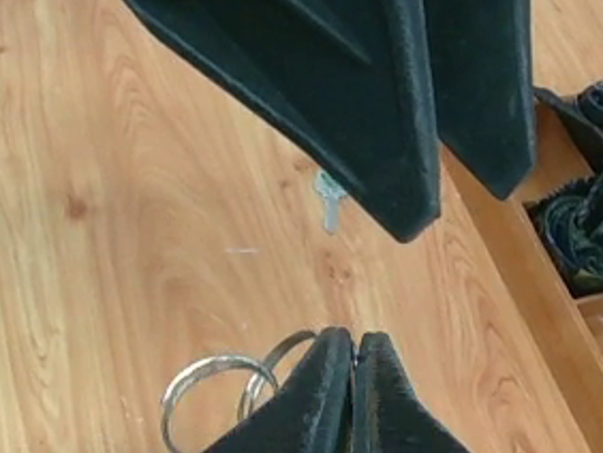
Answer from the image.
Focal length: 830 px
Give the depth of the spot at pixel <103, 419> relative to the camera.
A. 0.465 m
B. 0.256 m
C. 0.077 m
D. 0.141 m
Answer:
A
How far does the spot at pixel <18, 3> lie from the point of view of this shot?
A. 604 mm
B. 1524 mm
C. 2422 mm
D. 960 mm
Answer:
A
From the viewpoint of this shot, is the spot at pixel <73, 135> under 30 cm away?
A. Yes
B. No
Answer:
B
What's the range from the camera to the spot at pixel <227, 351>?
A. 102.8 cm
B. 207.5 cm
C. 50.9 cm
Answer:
C
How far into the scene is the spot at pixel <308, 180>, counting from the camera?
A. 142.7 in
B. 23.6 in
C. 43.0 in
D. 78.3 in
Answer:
B
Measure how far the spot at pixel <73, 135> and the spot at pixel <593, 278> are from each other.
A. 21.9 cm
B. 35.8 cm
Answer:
B
